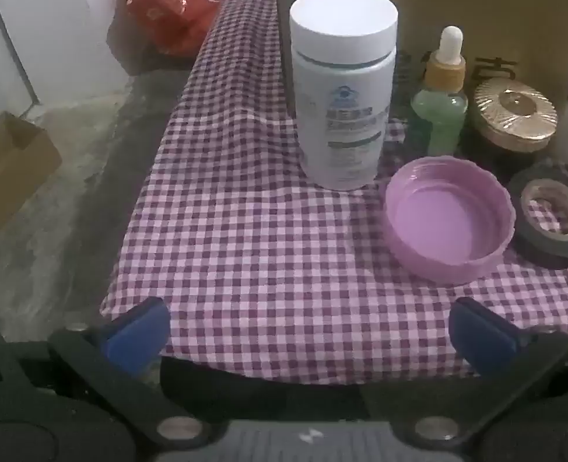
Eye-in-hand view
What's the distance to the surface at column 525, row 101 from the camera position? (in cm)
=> Close to 23 cm.
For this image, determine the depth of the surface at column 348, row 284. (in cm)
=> Roughly 23 cm.
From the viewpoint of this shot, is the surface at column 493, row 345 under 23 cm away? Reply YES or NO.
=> YES
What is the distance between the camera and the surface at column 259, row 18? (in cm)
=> Close to 40 cm.
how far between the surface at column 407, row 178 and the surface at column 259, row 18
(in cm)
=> Straight line: 26 cm.
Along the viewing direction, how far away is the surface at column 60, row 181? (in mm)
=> Close to 973 mm.
